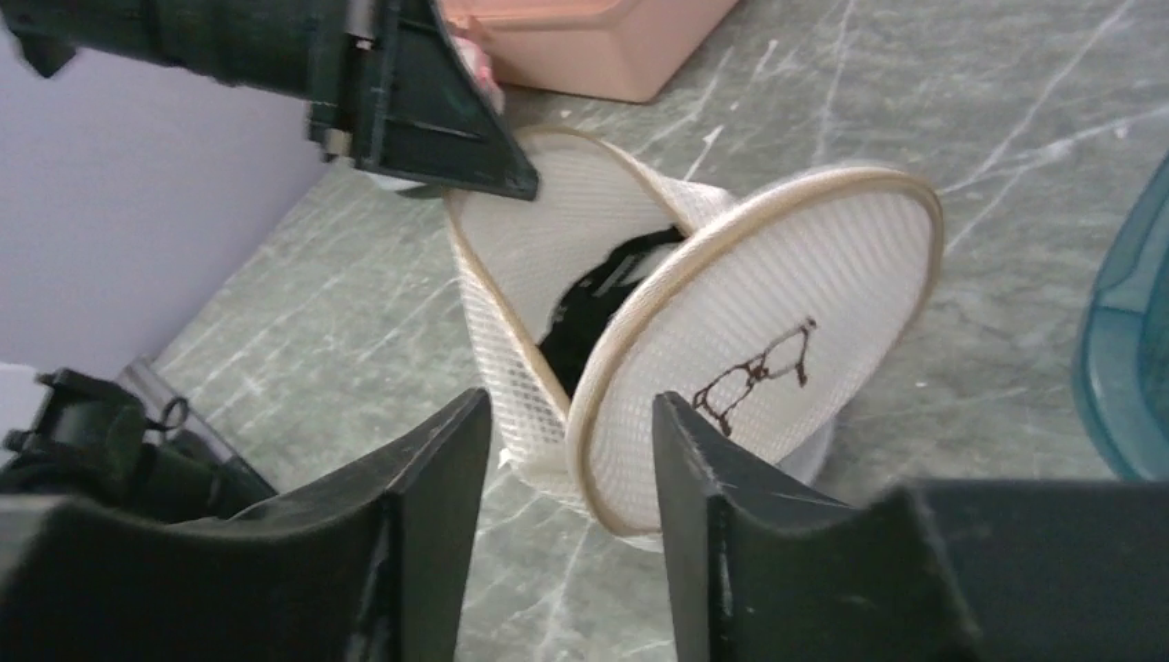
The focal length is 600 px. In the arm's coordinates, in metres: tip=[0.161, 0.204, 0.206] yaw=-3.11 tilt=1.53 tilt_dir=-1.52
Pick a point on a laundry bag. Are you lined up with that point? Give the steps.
Laundry bag: at (818, 265)
Where the gripper would land, going straight down: (758, 590)
Offset right in the image ≈ 0.066 m
Offset up in the image ≈ 0.057 m
Image right, in the arm's axes = (cos(yaw), sin(yaw)) = (cos(-3.11), sin(-3.11)) = (-1.000, -0.032)
Image up, in the arm's axes = (-sin(yaw), cos(yaw)) = (0.032, -1.000)
Move = offset right * image right + offset up * image up = 0.066 * (-1.000, -0.032) + 0.057 * (0.032, -1.000) = (-0.064, -0.059) m
New position = tip + move = (0.161, 0.204) + (-0.064, -0.059) = (0.097, 0.145) m
Length of the move = sqrt((-0.064)^2 + (-0.059)^2) = 0.087 m
Lined up (within 0.02 m)? 0.087 >= 0.02, so no
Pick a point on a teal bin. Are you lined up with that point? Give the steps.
Teal bin: at (1122, 352)
Where the gripper would land, going straight down: (758, 590)
Offset right in the image ≈ 0.157 m
Offset up in the image ≈ 0.045 m
Image right, in the arm's axes = (cos(yaw), sin(yaw)) = (cos(-3.11), sin(-3.11)) = (-1.000, -0.032)
Image up, in the arm's axes = (-sin(yaw), cos(yaw)) = (0.032, -1.000)
Move = offset right * image right + offset up * image up = 0.157 * (-1.000, -0.032) + 0.045 * (0.032, -1.000) = (-0.156, -0.050) m
New position = tip + move = (0.161, 0.204) + (-0.156, -0.050) = (0.005, 0.154) m
Length of the move = sqrt((-0.156)^2 + (-0.050)^2) = 0.164 m
Lined up (within 0.02 m)? 0.164 >= 0.02, so no
